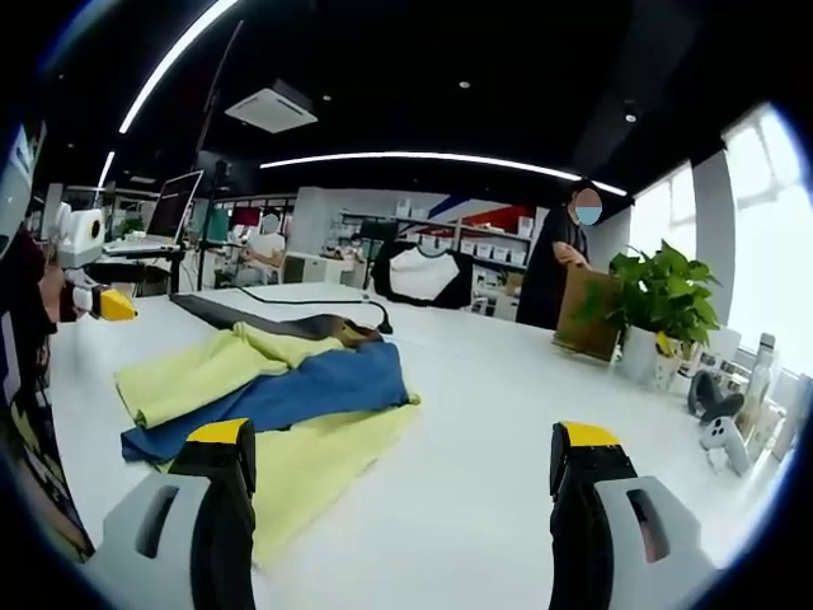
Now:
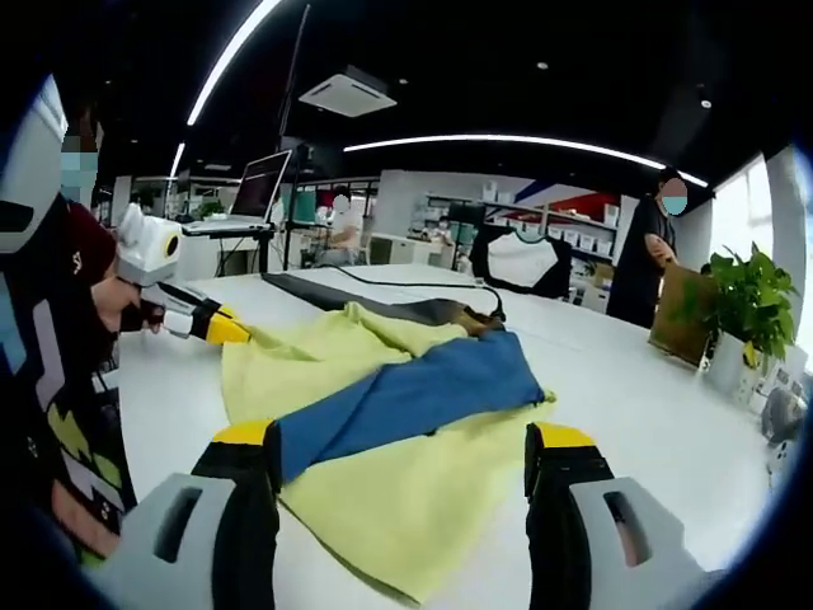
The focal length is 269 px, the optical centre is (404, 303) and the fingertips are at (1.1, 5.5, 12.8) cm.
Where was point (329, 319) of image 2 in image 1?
[220, 337]
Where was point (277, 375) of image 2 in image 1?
[169, 385]
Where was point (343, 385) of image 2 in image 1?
[222, 394]
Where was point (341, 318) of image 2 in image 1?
[230, 335]
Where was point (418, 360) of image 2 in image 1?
[294, 370]
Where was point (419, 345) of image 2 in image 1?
[295, 356]
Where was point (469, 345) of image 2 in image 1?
[343, 355]
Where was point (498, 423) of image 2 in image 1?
[354, 423]
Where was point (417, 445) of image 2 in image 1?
[269, 438]
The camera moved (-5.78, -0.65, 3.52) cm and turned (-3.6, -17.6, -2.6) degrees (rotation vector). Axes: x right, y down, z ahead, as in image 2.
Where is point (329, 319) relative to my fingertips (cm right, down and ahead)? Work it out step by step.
Same point in image 1: (220, 337)
Lens distortion: too large to triangulate
Estimated depth ≈ 36.4 cm
Right of the camera ≈ -10.4 cm
Down from the camera ≈ 2.2 cm
From the fingertips = (right, down, depth) - fingertips = (-10.4, 2.2, 36.4) - (1.1, 5.5, 12.8) = (-11.5, -3.3, 23.6) cm
Is that point where the fingertips would close? no
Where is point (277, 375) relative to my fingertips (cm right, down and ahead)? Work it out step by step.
Same point in image 1: (169, 385)
Lens distortion: too large to triangulate
Estimated depth ≈ 21.4 cm
Right of the camera ≈ -11.3 cm
Down from the camera ≈ 6.4 cm
From the fingertips = (right, down, depth) - fingertips = (-11.3, 6.4, 21.4) - (1.1, 5.5, 12.8) = (-12.4, 0.9, 8.6) cm
Is that point where the fingertips would close? no
